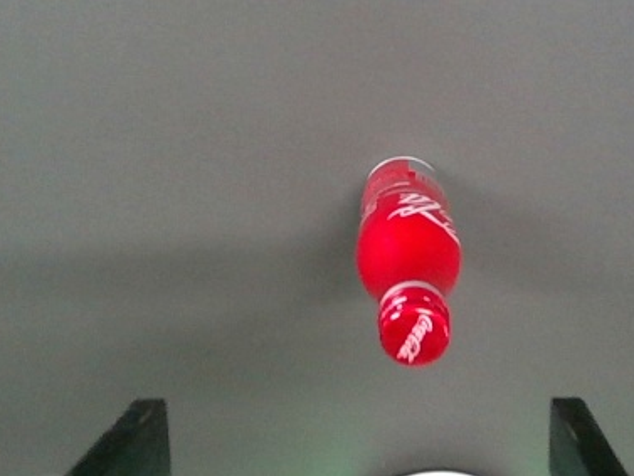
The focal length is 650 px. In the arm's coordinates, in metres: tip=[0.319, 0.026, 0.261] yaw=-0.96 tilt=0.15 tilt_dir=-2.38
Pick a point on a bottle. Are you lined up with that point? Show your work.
Bottle: pixel (409, 244)
Spot straight below the gripper: (369, 157)
Error right in the image ~ 0.020 m
Error up in the image ~ -0.010 m
Image right, in the arm's axes = (cos(yaw), sin(yaw)) = (cos(-0.96), sin(-0.96)) = (0.574, -0.819)
Image up, in the arm's axes = (-sin(yaw), cos(yaw)) = (0.819, 0.574)
Move = error right * image right + error up * image up = 0.020 * (0.574, -0.819) + (-0.010) * (0.819, 0.574) = (0.003, -0.022) m
Goal = tip + move = (0.319, 0.026) + (0.003, -0.022) = (0.322, 0.004) m
Length of the move = sqrt(0.003**2 + (-0.022)**2) = 0.022 m
Lined up (within 0.02 m)? 0.022 >= 0.02, so no
